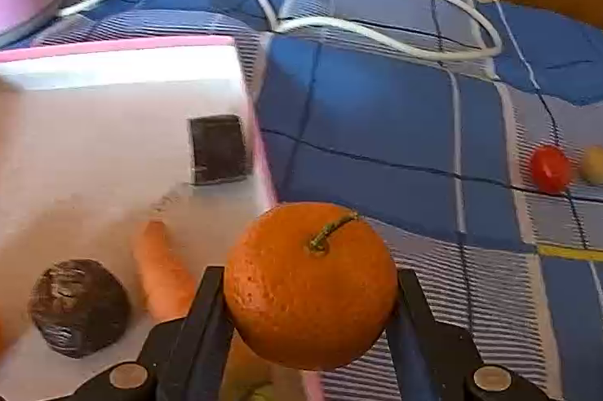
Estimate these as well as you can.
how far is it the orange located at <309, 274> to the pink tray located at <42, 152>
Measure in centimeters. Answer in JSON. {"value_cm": 22}
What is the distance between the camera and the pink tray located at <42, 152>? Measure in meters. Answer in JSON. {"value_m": 0.25}
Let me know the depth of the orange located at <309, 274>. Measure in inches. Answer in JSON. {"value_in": 4}
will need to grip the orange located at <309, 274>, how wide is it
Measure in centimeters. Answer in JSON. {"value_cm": 4}
